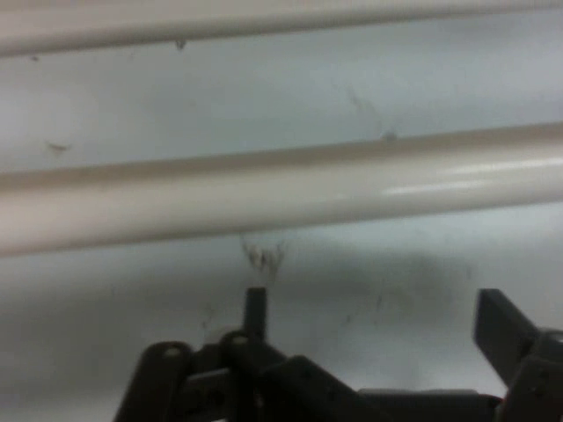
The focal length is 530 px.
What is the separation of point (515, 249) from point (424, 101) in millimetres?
81

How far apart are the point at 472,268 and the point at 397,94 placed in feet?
0.30

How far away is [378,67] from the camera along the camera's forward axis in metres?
0.27

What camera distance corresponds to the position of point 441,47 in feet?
0.88

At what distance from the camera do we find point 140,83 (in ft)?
0.86

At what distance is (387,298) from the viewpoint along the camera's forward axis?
23.8cm

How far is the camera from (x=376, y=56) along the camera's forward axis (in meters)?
0.27

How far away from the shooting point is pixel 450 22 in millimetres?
274

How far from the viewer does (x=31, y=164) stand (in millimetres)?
249

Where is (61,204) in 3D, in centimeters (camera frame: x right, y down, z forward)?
(-5.5, -0.1, 13.3)

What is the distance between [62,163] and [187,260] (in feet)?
0.24

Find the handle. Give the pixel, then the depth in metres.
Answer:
(282,189), 0.133 metres

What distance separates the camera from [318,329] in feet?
0.77

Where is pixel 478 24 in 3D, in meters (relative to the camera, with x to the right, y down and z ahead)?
(0.100, -0.095, 0.274)

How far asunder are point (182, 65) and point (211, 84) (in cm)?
1.8
